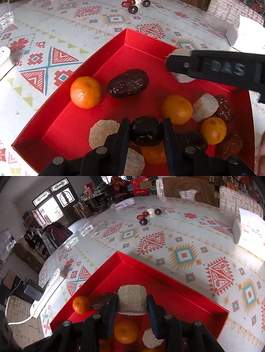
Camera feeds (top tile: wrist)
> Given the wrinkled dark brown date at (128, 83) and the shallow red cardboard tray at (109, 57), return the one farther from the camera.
the shallow red cardboard tray
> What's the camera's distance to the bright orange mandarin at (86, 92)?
0.140 m
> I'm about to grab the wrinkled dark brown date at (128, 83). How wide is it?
0.030 m
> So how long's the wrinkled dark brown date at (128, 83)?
0.052 m
